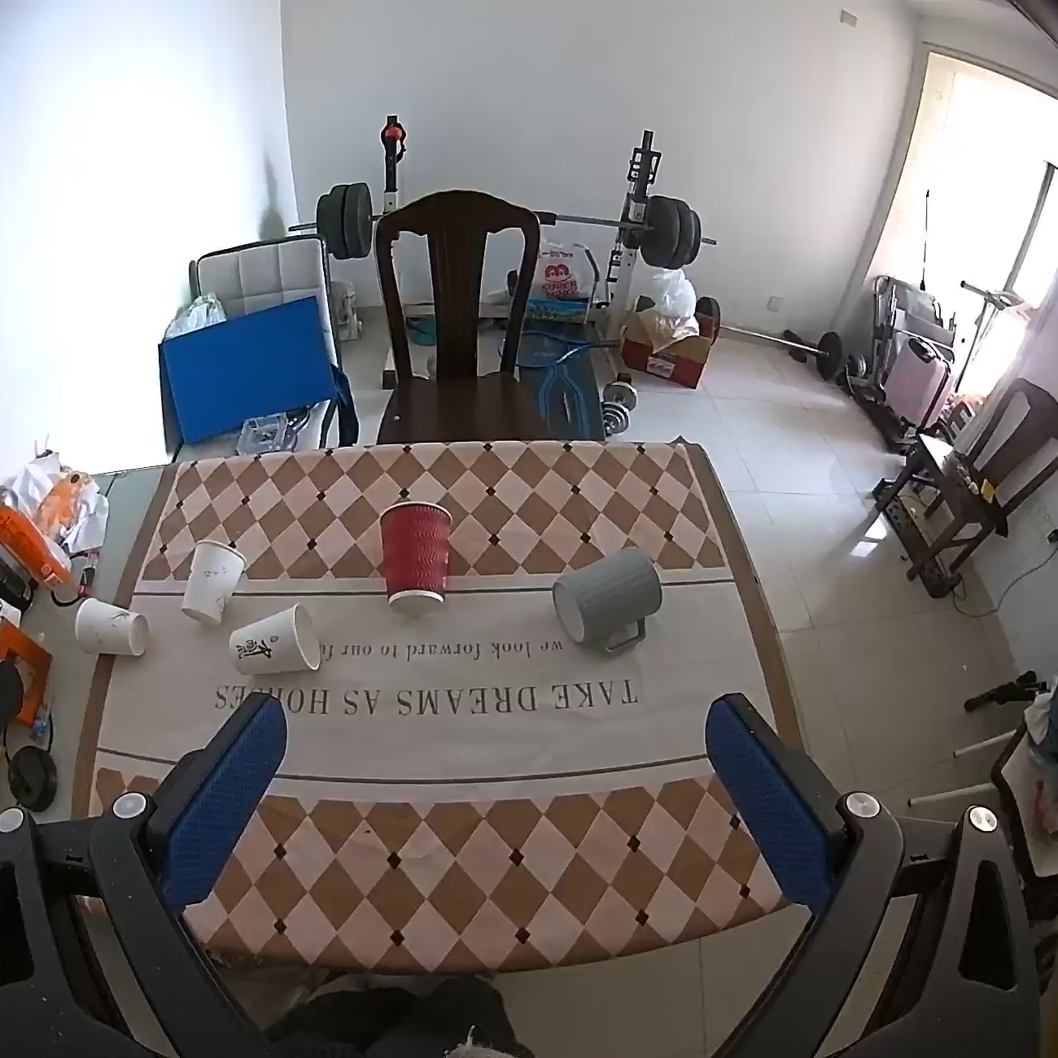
1. Does the red ribbed cup located at x=416, y=531 fit in 4 centimetres of space side to side?
no
2. Between the red ribbed cup located at x=416, y=531 and the grey mug located at x=601, y=601, what's the distance?
It comes to 22.3 centimetres.
3. Actual length of the red ribbed cup located at x=416, y=531, please.
I make the red ribbed cup located at x=416, y=531 about 12.9 centimetres.
